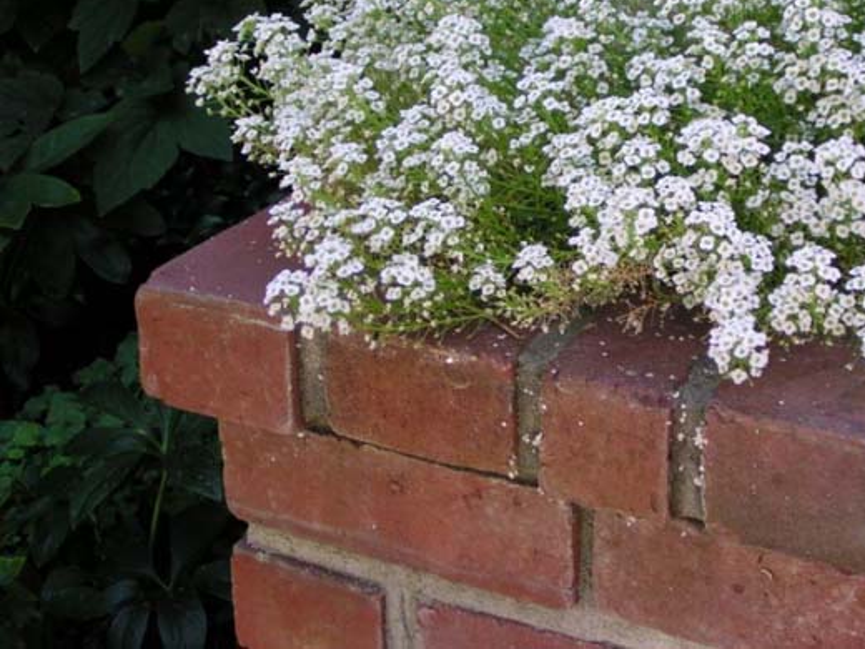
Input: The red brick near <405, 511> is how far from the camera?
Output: 1.113 metres
